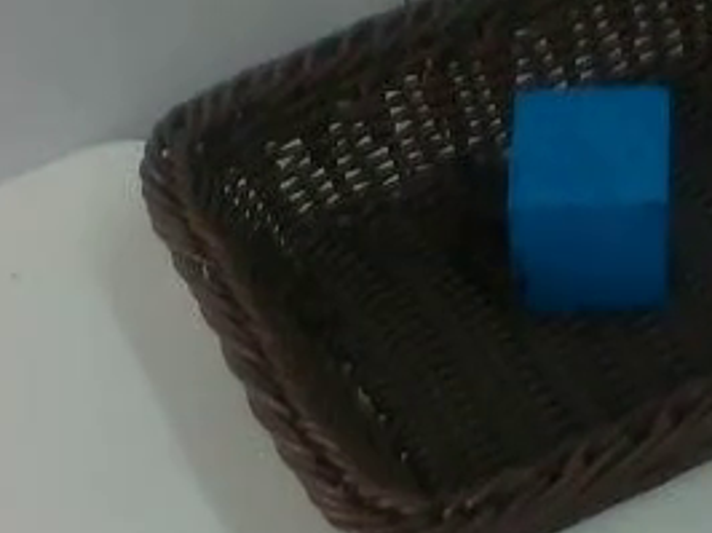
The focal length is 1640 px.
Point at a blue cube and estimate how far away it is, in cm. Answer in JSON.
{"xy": [590, 145], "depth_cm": 50.7}
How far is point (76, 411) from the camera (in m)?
0.56
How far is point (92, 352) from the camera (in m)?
0.57
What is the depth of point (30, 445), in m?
0.55
